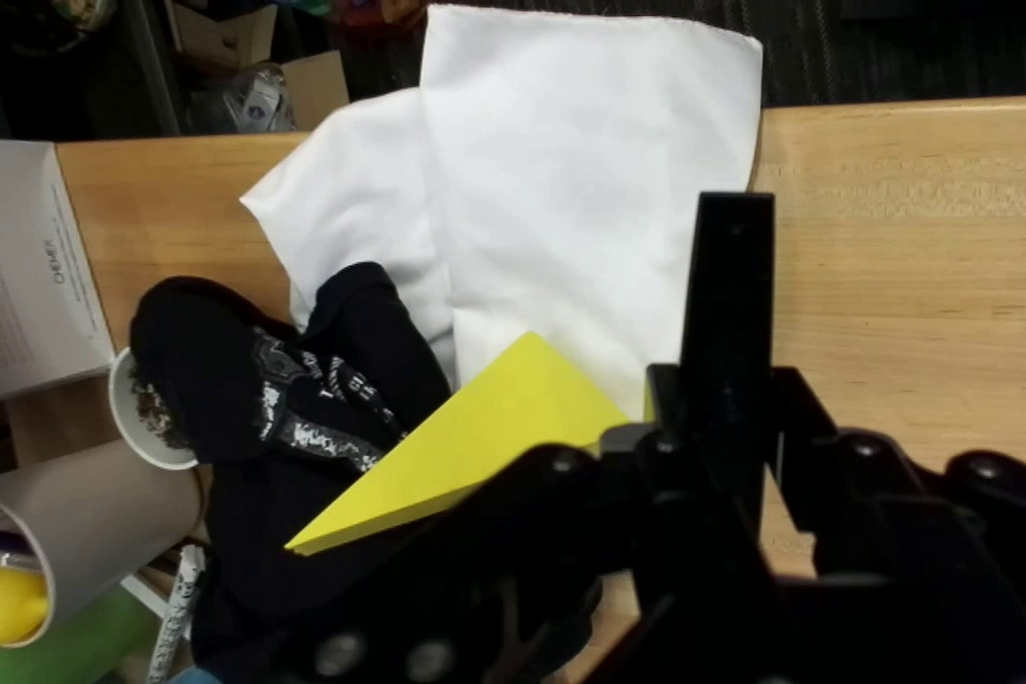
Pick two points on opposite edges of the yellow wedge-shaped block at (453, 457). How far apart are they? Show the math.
Actual span ≈ 15.5 cm
Edge pixels: (306, 554), (581, 374)
Span in pixels = √((581 − 306)² + (554 − 374)²) = 329 px
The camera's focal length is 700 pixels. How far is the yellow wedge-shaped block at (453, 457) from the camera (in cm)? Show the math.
Depth = focal length × actual span ÷ span in pixels = 700 × 15.5 ÷ 329 = 33.0 cm
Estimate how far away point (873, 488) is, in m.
0.109
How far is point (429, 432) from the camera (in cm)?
33.0
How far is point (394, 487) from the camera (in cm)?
31.8
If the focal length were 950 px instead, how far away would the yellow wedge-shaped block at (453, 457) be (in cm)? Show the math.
Depth = focal length × actual span ÷ span in pixels = 950 × 15.5 ÷ 329 = 44.8 cm
